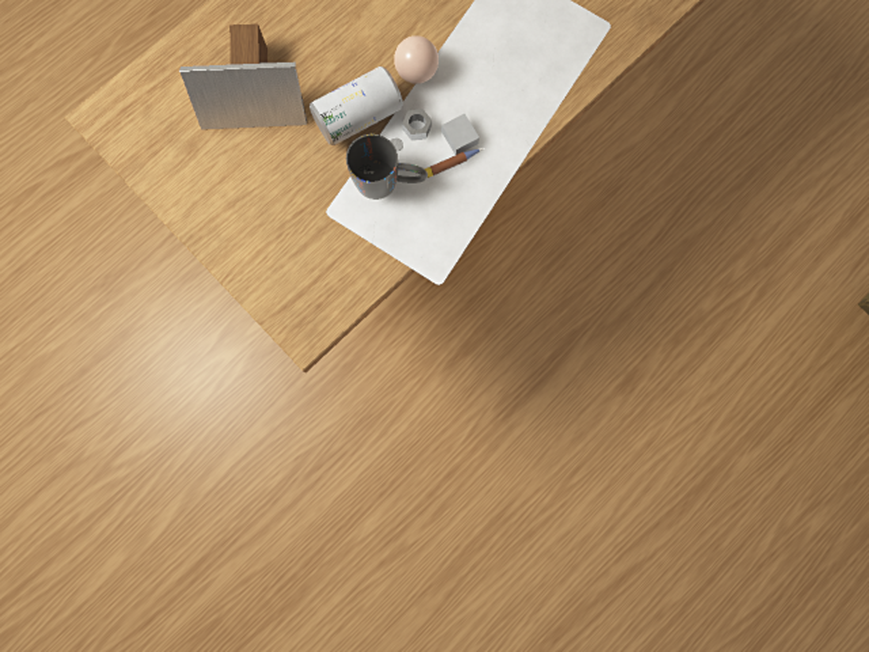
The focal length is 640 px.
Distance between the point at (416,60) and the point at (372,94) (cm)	8.2 centimetres
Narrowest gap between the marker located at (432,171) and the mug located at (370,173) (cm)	1.7 centimetres
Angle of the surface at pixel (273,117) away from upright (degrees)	26°
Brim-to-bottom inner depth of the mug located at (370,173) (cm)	7.2 centimetres
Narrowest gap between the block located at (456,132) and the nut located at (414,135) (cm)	1.7 centimetres
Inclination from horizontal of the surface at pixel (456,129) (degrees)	0°
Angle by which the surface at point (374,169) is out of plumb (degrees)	89°
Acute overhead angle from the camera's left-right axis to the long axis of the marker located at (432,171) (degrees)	25°
